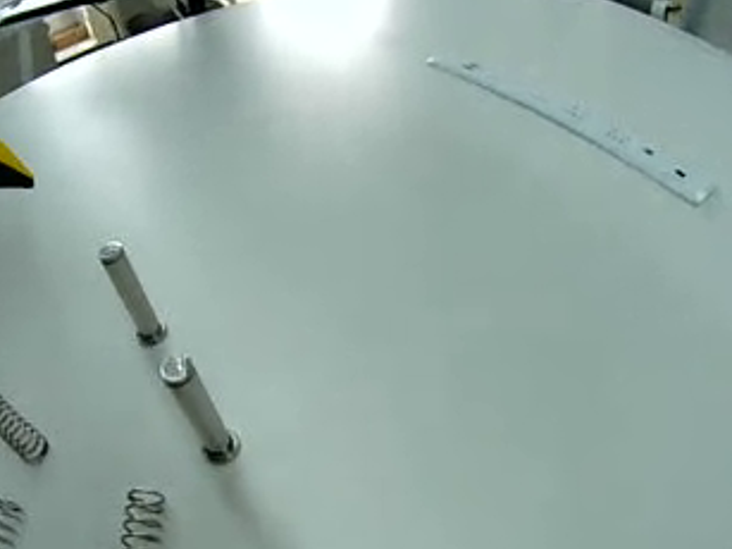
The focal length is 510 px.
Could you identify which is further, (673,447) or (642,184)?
(642,184)

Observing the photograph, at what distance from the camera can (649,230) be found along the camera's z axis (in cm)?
29.4

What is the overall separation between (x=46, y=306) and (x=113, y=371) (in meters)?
0.08

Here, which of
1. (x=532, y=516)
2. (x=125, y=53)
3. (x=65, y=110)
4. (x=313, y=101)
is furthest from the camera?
(x=125, y=53)

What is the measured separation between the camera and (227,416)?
204mm

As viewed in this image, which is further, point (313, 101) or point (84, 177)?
point (313, 101)

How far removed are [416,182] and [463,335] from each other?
0.13m

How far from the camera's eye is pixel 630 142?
1.238 feet

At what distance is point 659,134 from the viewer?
1.288ft

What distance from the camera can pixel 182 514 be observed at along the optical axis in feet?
0.56

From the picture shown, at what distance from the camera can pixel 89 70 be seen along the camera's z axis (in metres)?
0.56

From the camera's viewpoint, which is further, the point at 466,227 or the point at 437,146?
the point at 437,146

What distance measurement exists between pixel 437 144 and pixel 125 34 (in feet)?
8.01

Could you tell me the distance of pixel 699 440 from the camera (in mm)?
188

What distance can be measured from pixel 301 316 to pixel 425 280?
2.62 inches

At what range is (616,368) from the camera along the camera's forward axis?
8.64 inches

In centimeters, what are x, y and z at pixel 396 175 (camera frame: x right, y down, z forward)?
(2.1, -6.6, 33.1)

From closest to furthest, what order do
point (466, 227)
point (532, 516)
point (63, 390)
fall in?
point (532, 516) < point (63, 390) < point (466, 227)

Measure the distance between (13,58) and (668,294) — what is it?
2217 millimetres

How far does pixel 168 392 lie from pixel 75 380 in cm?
5.4

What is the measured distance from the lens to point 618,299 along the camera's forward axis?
0.823ft

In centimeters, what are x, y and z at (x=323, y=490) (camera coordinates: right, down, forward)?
(-1.6, 8.2, 18.1)

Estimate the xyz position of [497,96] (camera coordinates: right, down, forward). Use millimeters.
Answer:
(119, -161, 428)
